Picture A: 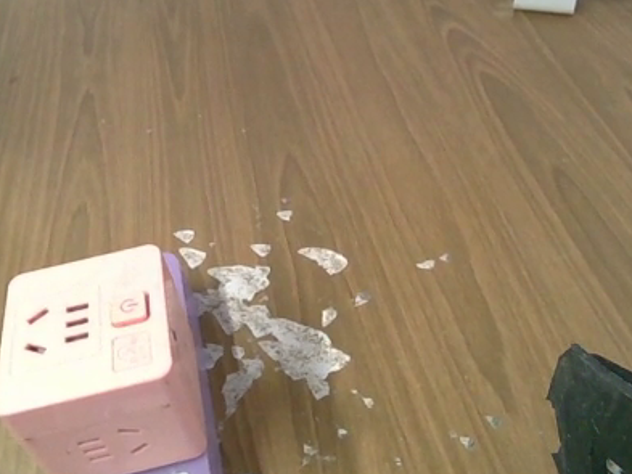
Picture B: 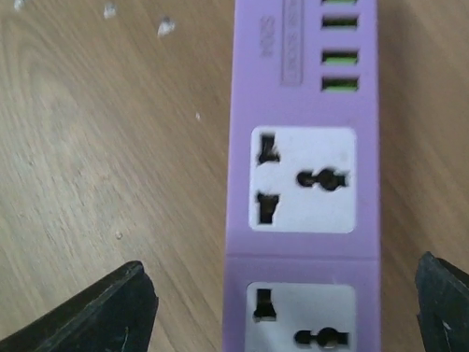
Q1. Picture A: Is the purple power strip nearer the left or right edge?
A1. Left

